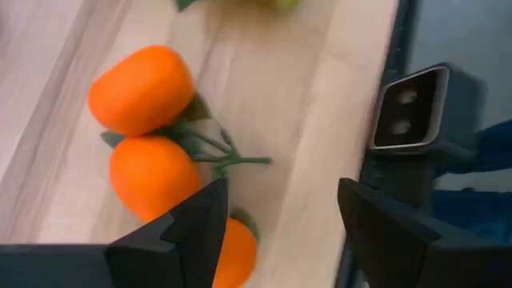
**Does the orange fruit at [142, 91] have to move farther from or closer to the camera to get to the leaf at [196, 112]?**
farther

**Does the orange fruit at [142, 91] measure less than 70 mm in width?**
yes

